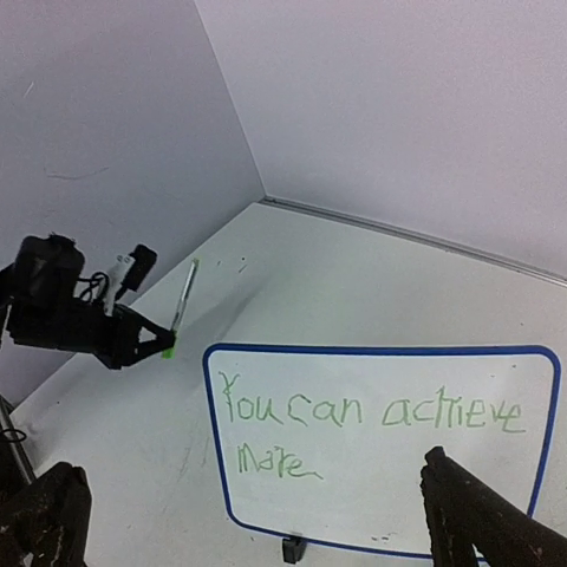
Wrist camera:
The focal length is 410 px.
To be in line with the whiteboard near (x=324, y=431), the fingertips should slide 5.9 cm to the right.
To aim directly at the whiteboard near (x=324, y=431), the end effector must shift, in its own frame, down.
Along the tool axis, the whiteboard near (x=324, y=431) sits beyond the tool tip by 17.2 cm.
